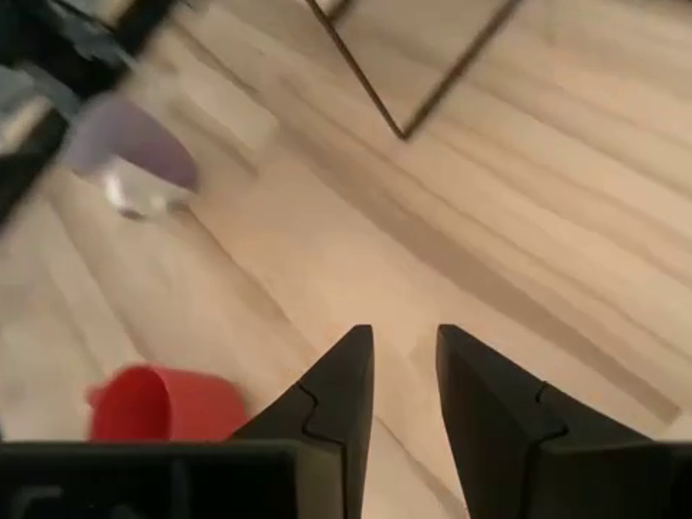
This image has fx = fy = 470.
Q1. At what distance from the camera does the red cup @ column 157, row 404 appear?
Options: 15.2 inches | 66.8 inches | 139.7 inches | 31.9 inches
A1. 15.2 inches

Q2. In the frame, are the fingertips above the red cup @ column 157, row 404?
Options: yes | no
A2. yes

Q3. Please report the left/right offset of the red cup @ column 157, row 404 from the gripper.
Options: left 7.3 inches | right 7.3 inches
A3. left 7.3 inches

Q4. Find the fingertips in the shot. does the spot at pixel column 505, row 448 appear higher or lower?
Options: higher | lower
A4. lower

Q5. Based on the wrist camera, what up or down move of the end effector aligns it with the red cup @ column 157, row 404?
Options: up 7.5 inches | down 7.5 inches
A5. down 7.5 inches

